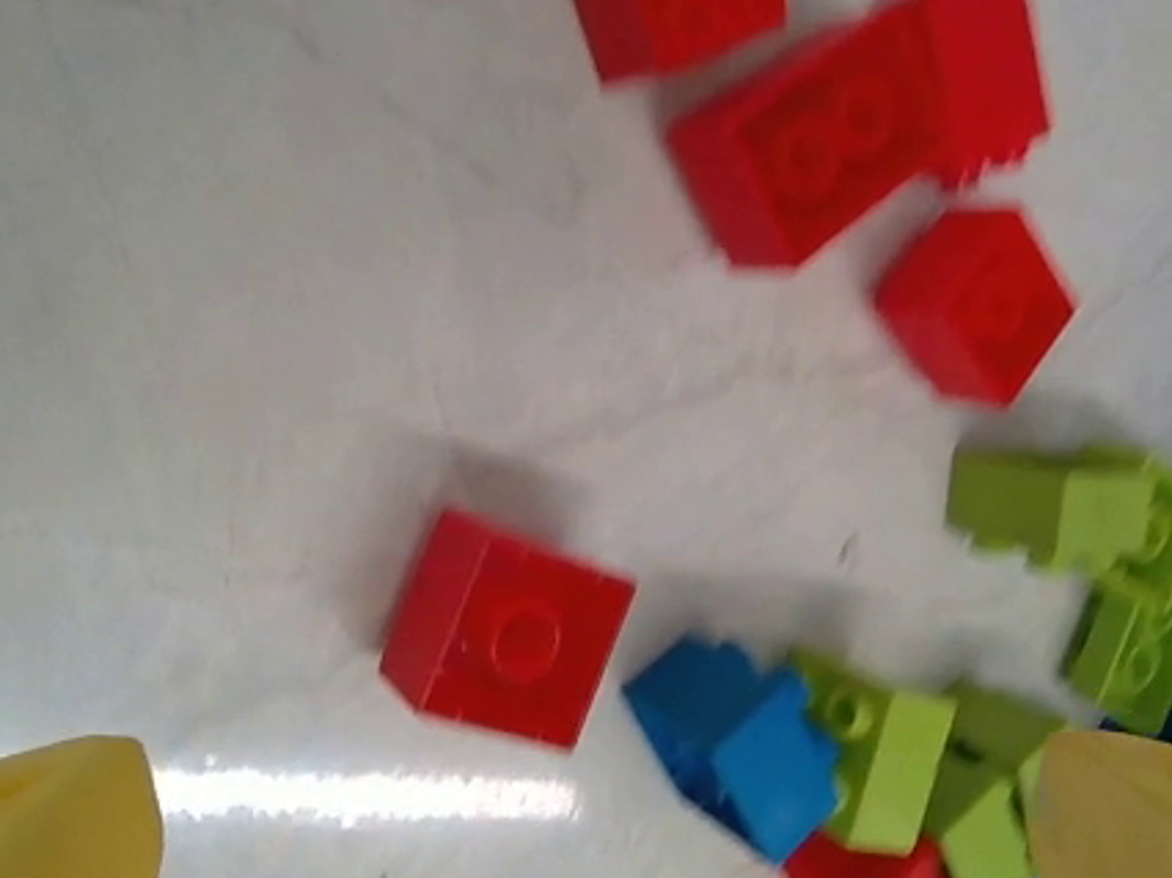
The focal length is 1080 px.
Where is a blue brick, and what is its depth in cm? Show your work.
Pixel: (730, 736)
Endpoints: (660, 655), (824, 819)
Size in the image = sqrt((824 - 660)^2 + (819 - 655)^2) = 232 px
True size ≈ 4.3 cm
Distance from the camera = focal length * true size / size in the image = 1080 * 4.3 / 232 = 20.0 cm
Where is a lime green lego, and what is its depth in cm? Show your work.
Pixel: (890, 730)
Endpoints: (829, 833), (874, 682)
Size in the image = sqrt((874 - 829)^2 + (833 - 682)^2) = 158 px
True size ≈ 3.1 cm
Distance from the camera = focal length * true size / size in the image = 1080 * 3.1 / 158 = 21.2 cm
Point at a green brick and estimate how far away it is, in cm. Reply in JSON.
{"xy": [975, 827], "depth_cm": 22.8}
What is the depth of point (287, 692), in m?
0.184
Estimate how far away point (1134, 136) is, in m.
0.280
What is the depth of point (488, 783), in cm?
20.5
